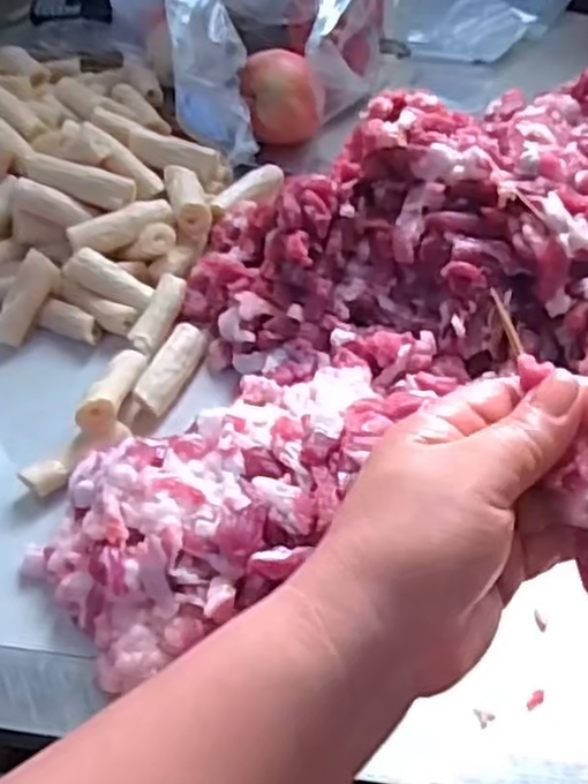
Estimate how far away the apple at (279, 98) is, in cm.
62.6
